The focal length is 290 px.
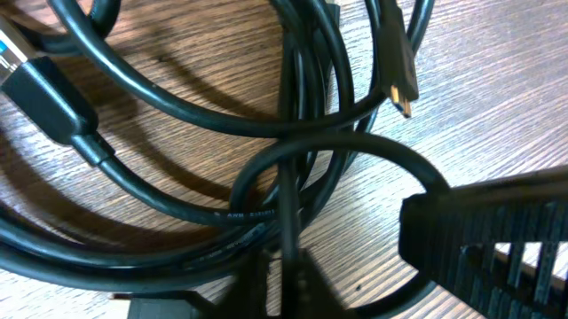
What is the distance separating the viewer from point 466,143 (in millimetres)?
161

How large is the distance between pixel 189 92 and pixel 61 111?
0.039 metres

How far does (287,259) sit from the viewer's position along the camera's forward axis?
7.8 centimetres

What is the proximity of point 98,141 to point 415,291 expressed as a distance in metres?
0.098

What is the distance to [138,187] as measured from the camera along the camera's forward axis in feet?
0.275

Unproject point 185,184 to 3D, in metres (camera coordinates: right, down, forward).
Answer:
(-0.037, 0.009, 0.106)

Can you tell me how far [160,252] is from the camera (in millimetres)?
97

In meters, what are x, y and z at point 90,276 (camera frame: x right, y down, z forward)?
(-0.059, 0.035, 0.086)

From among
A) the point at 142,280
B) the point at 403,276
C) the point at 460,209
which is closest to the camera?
the point at 460,209

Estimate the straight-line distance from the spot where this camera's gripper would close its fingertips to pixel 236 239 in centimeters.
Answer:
2.1

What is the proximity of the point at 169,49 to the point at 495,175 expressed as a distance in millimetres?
191

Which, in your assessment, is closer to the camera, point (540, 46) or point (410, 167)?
point (410, 167)

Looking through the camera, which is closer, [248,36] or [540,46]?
[248,36]

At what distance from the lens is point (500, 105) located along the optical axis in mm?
168

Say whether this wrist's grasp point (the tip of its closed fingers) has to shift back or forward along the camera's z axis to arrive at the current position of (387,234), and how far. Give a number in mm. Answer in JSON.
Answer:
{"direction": "forward", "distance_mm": 52}

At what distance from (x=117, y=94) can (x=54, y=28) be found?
24mm

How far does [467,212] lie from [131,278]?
0.097 meters

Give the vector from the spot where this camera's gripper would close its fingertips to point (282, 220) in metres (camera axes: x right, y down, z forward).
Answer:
(0.000, -0.017, -0.013)

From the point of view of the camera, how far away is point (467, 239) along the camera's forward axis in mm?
64

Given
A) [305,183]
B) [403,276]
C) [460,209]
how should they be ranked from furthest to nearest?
[403,276], [305,183], [460,209]

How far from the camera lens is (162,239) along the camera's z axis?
0.344 ft

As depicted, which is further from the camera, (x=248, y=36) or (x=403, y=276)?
(x=403, y=276)

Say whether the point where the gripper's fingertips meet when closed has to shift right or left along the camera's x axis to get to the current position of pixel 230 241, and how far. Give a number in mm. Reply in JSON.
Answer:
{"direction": "left", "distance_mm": 19}

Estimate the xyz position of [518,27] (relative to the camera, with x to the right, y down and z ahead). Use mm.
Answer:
(136, -77, 165)

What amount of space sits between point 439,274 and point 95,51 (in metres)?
0.099

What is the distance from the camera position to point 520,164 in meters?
0.182

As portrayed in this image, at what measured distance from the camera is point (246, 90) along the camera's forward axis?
0.360 feet
